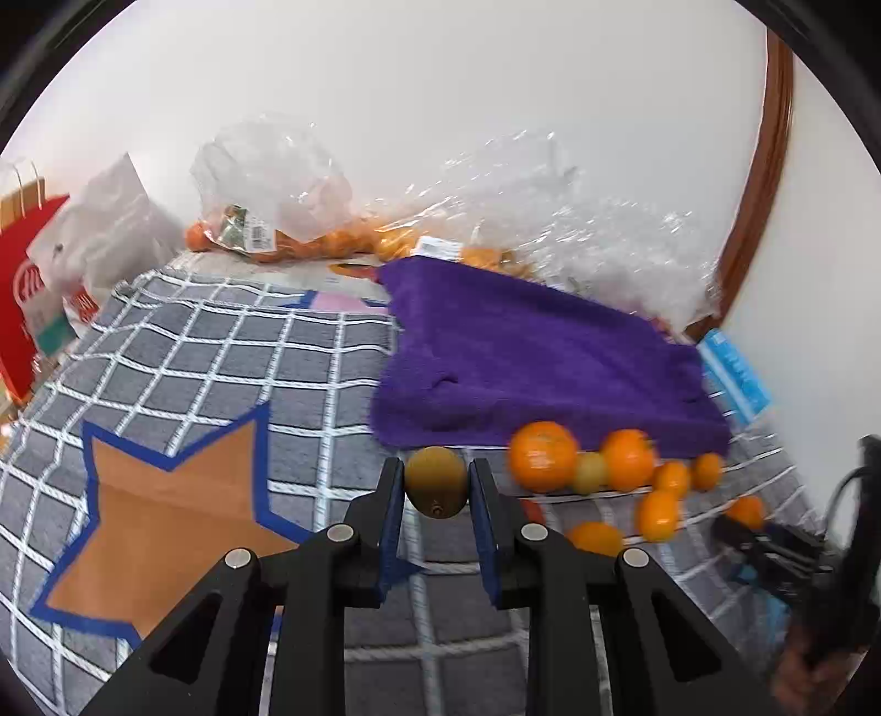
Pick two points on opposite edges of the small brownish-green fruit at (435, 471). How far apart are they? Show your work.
Actual size ≈ 2.6 cm
Endpoints: (434, 446), (437, 518)
Size in the image = √((437 - 434)² + (518 - 446)²) = 72 px
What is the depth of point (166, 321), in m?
0.202
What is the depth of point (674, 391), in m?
0.317
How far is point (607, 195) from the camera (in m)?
0.440
